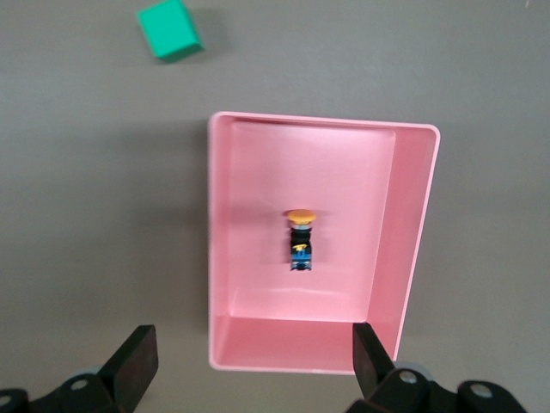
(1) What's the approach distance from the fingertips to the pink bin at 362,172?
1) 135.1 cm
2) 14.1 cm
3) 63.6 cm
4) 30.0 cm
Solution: 4
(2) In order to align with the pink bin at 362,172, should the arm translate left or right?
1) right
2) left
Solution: 1
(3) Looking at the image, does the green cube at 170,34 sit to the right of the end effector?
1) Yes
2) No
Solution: 2
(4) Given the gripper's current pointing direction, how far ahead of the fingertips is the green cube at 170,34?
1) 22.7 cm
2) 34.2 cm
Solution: 1
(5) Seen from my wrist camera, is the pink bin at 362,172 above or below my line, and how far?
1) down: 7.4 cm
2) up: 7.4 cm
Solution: 2
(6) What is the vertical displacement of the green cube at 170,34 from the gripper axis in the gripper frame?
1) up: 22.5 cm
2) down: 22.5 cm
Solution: 1
